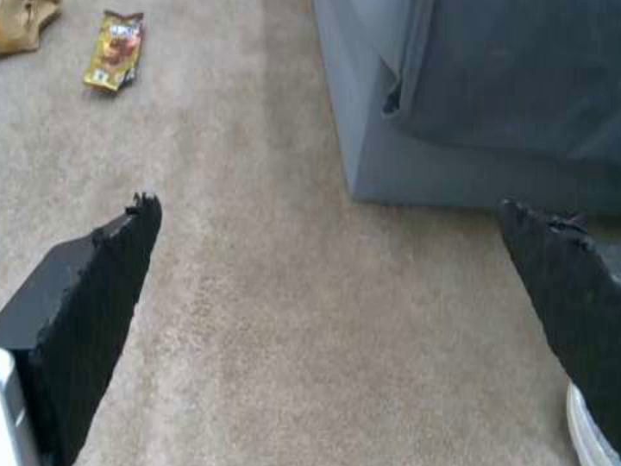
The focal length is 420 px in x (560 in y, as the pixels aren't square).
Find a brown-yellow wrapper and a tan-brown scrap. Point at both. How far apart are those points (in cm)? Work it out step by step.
Brown-yellow wrapper: at (114, 52), depth ≈ 75.8 cm
Tan-brown scrap: at (18, 11), depth ≈ 74.4 cm
Difference across the image ≈ 17.4 cm
Depth difference = 75.8 - 74.4 = 1.4 cm
Distance = √(difference across the image² + depth difference²) = √(17.4² + 1.4²) = 17.5 cm
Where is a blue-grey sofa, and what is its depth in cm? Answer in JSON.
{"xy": [504, 49], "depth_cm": 42.4}
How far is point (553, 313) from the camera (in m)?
0.102
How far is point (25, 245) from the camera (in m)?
0.502
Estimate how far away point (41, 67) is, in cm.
72.0
